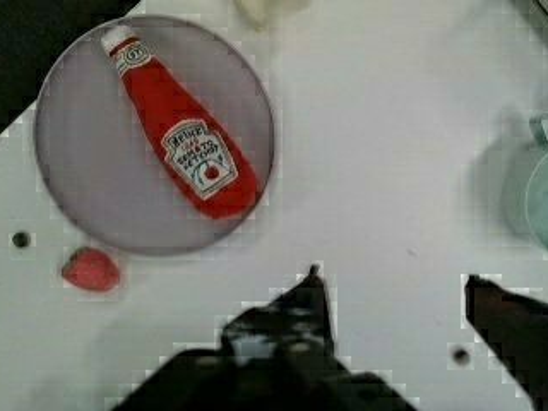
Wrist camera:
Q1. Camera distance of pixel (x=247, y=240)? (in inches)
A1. 22.7

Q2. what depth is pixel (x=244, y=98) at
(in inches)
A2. 21.6

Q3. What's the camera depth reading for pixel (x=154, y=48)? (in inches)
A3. 21.4

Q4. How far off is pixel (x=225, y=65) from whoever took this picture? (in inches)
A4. 21.5

